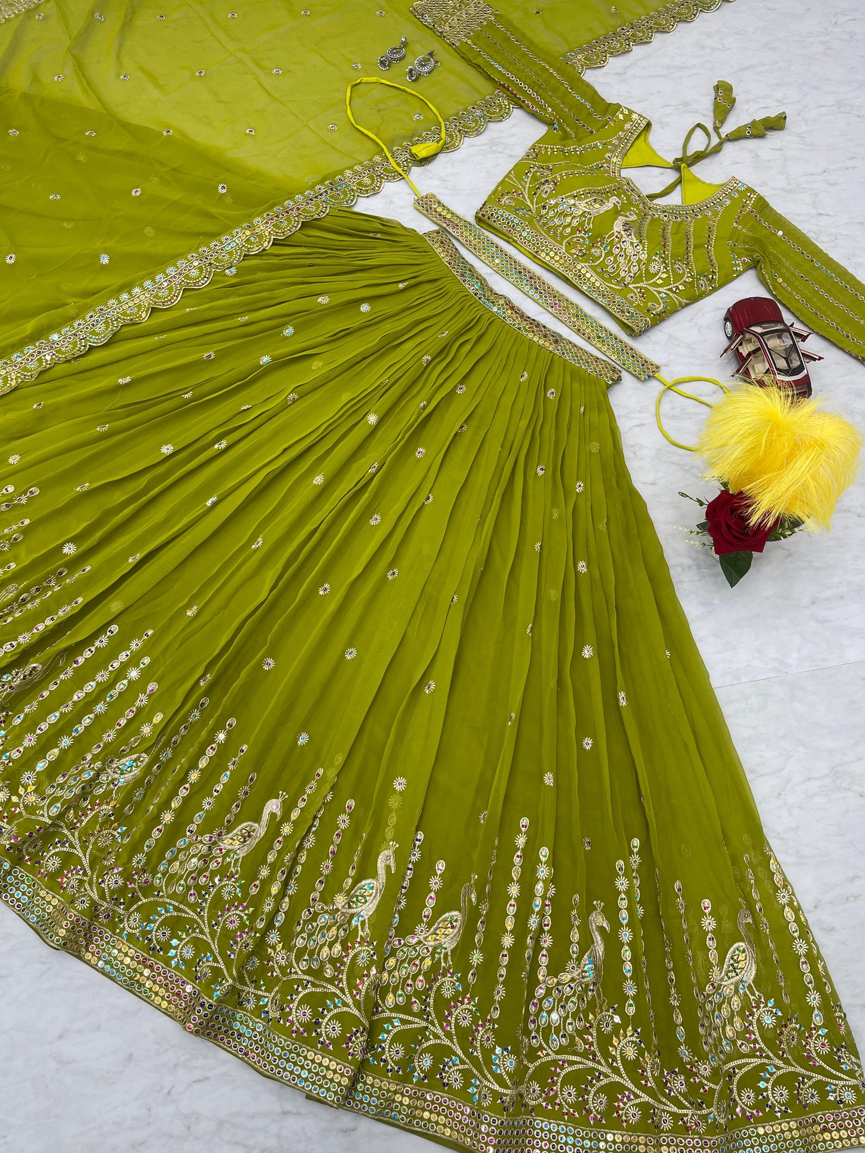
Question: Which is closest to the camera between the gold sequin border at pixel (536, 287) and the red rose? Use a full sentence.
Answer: When the gold sequin border at pixel (536, 287) and the red rose are compared by distance to the camera, the closer is the red rose.

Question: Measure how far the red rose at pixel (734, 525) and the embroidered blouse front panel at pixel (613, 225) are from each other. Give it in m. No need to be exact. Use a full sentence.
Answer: Measured point to point, the red rose at pixel (734, 525) and the embroidered blouse front panel at pixel (613, 225) are 0.6 m apart.

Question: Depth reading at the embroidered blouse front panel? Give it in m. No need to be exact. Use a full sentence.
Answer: The estimated depth of the embroidered blouse front panel from the camera is 1.8 m.

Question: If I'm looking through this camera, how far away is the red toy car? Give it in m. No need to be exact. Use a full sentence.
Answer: The distance from the camera to the red toy car is 1.6 m.

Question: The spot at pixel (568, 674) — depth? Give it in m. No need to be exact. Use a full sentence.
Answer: The estimated depth of the spot at pixel (568, 674) from the camera is 1.4 m.

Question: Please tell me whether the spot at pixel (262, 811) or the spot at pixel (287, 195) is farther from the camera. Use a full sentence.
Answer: Of the pair the spot at pixel (262, 811) and the spot at pixel (287, 195), the one farther out is the spot at pixel (287, 195).

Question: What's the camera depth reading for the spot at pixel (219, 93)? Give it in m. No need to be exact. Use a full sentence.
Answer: Measured from the camera, the spot at pixel (219, 93) is 1.8 m away.

